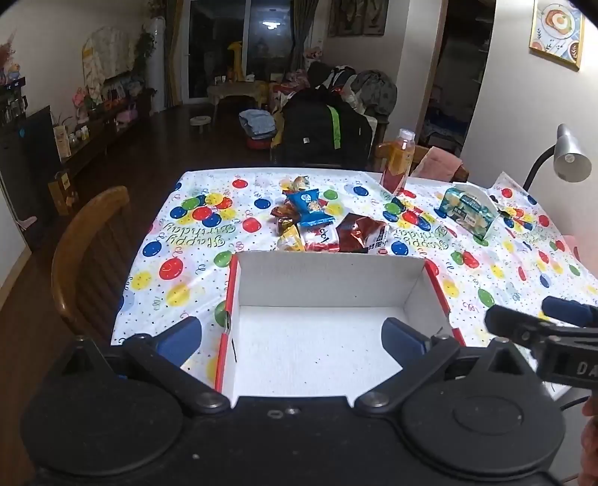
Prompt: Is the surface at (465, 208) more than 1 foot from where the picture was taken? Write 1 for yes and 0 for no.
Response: 1

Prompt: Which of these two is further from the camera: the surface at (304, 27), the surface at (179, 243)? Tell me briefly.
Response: The surface at (304, 27).

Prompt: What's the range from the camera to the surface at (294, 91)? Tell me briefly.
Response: Looks like 8.1 feet.

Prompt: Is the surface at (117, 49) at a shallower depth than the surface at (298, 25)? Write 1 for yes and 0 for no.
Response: 1

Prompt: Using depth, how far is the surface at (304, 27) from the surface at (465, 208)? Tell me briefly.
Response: My estimate is 15.6 feet.

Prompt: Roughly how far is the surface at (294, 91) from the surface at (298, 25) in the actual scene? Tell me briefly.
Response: Somewhere around 8.1 feet.

